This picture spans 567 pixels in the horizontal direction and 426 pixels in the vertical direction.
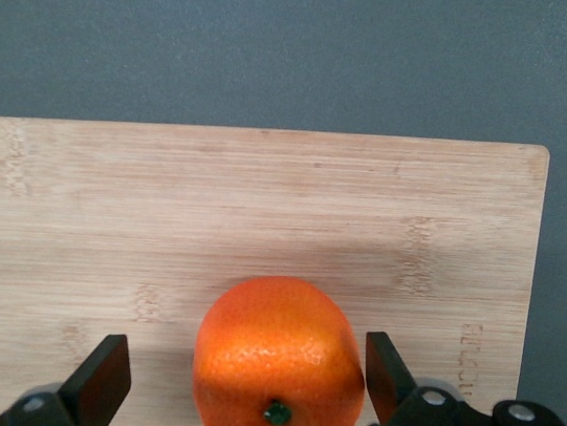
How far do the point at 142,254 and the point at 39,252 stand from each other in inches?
1.88

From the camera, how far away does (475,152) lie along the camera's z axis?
0.18m

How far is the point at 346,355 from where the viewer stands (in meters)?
0.14

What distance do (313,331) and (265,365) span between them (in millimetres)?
20

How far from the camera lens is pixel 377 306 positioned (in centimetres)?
19.1

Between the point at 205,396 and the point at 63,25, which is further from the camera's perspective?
the point at 63,25

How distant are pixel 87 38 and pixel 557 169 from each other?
0.757 feet

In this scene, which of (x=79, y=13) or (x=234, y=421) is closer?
(x=234, y=421)

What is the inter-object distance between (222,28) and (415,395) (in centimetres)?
16.5

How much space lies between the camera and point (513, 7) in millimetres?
186

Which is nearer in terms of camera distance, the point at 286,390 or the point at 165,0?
the point at 286,390

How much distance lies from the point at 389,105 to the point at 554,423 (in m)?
0.14

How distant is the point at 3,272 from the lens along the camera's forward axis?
0.18 m

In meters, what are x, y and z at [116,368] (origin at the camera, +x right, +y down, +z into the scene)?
(-0.058, 0.054, 0.139)

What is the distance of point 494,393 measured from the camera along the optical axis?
200 mm

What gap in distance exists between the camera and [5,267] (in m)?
0.18

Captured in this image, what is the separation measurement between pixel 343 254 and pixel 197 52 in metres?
0.11

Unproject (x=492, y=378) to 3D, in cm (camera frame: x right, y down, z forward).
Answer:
(10.1, 8.0, 19.8)

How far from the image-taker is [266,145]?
180 millimetres

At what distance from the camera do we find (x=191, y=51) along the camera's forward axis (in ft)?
0.61

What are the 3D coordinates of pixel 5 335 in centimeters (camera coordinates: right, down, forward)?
(-13.3, 5.8, 19.0)
